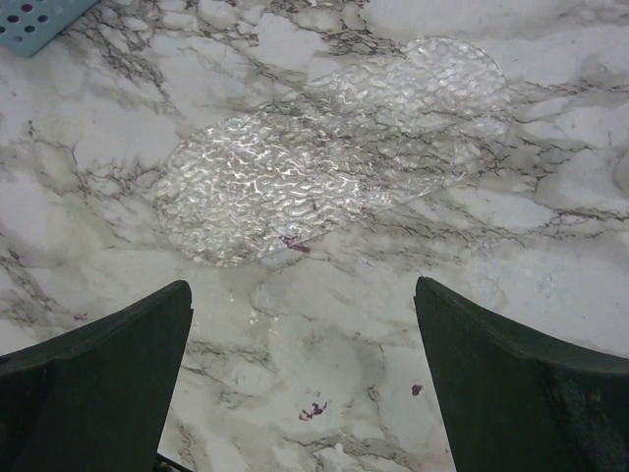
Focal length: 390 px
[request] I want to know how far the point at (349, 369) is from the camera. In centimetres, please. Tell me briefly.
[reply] The point at (349, 369) has a depth from the camera of 30 centimetres.
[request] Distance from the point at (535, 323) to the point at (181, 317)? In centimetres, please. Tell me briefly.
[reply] Between the point at (181, 317) and the point at (535, 323), the distance is 26 centimetres.
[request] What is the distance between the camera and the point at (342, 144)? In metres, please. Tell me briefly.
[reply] In camera coordinates, the point at (342, 144) has a depth of 0.31 metres.
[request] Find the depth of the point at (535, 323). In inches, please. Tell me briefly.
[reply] In this image, the depth of the point at (535, 323) is roughly 11 inches.
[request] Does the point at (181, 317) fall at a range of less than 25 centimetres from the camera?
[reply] yes
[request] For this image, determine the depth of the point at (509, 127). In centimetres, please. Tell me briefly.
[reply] From where the picture was taken, the point at (509, 127) is about 29 centimetres away.
